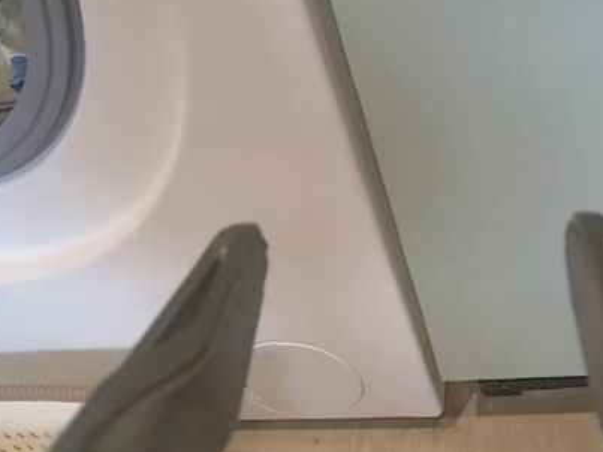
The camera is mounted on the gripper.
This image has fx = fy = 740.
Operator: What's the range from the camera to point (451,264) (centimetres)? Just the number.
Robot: 47.2
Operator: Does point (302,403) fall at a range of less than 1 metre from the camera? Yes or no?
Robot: Yes
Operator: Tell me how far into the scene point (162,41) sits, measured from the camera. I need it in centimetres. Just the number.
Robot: 40.9
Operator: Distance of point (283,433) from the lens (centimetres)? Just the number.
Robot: 68.5
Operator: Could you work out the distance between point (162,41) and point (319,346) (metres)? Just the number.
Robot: 0.263
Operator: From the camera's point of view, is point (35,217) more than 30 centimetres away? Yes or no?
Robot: Yes
